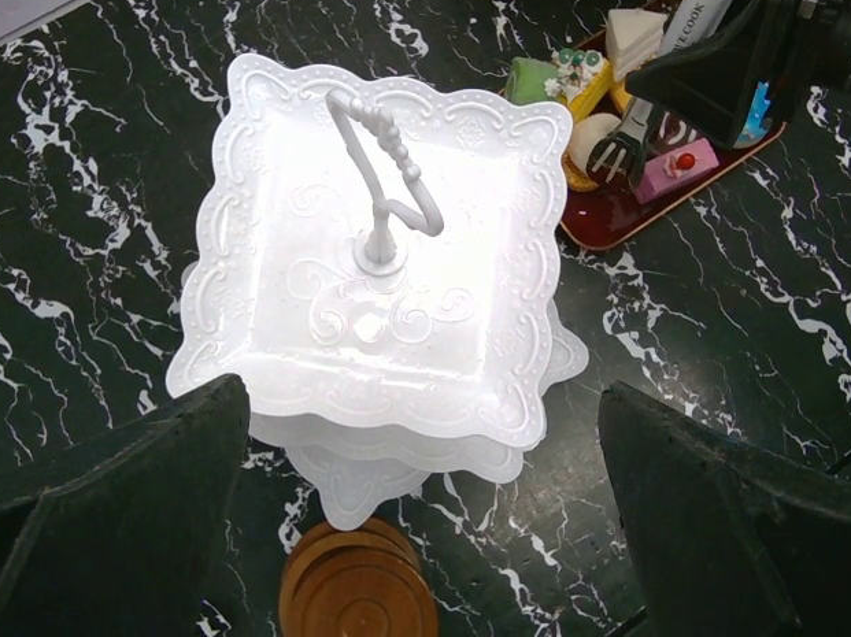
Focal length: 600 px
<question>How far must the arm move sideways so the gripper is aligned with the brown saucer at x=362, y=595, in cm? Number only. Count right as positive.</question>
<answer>-4.8</answer>
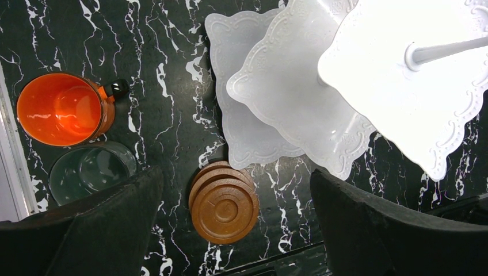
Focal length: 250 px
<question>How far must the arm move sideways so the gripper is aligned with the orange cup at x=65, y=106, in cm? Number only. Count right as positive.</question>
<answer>-24.5</answer>
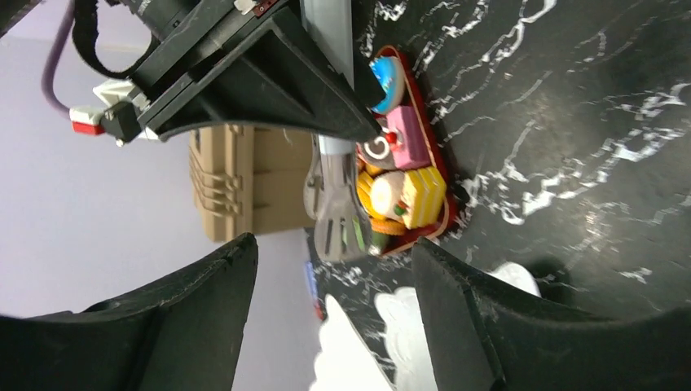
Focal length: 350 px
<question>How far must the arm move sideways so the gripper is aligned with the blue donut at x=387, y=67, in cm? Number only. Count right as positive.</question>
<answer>+5.9</answer>
